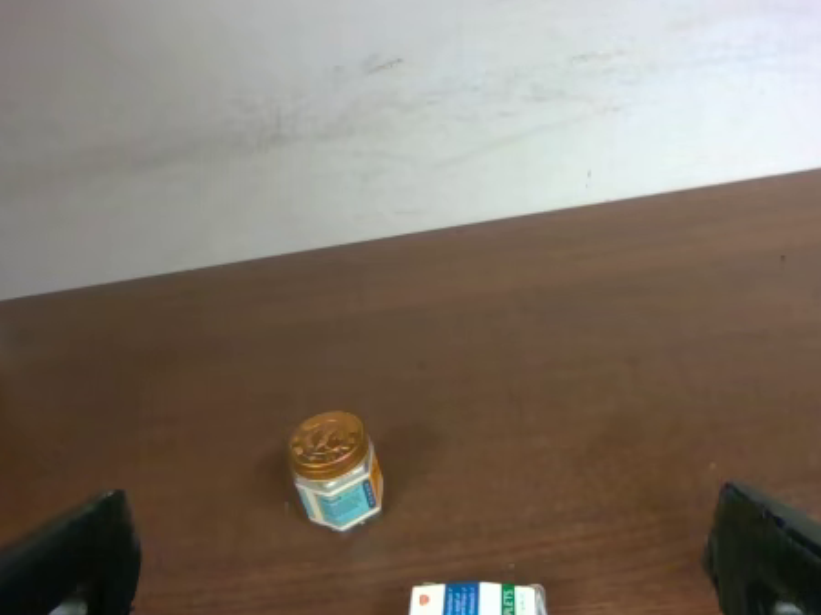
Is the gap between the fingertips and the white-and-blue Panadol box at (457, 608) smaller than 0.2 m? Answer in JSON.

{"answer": true}

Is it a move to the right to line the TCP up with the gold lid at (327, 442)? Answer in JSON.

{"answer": false}

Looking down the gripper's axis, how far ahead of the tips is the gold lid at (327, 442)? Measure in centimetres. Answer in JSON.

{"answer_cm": 16.1}

